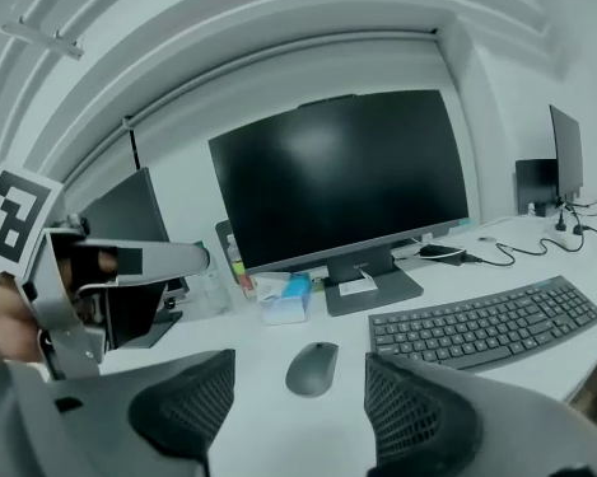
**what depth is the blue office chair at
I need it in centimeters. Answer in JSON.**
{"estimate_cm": null}

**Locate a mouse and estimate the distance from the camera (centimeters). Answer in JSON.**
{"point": [311, 366], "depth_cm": 23.0}

